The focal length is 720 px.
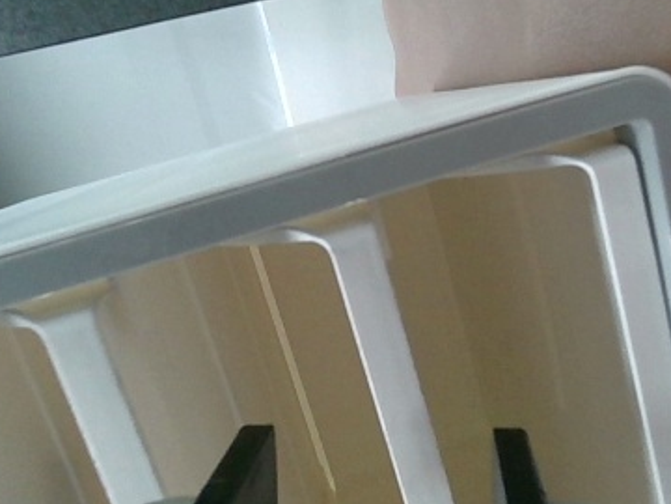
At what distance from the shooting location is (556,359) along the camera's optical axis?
240mm

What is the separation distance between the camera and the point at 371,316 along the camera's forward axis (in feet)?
0.57

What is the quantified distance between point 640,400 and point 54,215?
0.18 metres

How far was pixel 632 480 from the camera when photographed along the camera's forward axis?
0.22 metres

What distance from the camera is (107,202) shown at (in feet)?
0.74

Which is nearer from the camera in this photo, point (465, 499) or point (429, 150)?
point (429, 150)

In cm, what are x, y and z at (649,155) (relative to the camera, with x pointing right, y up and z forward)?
(7.7, 2.4, 16.9)

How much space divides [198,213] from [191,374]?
89 millimetres

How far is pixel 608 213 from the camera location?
0.580 ft

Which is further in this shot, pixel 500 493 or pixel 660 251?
pixel 660 251

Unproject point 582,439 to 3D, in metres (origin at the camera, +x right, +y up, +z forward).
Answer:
(0.085, -0.064, 0.242)

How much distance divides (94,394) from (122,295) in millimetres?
25

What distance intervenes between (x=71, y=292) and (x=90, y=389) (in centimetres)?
2.3

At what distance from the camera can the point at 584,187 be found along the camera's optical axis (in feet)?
0.60

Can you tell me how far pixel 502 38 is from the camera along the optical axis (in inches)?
12.44

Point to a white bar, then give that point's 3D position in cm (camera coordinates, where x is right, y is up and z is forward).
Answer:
(392, 378), at (1.4, -3.1, 17.8)

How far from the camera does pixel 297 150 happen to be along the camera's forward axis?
0.21 m

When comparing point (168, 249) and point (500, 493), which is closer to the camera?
point (500, 493)
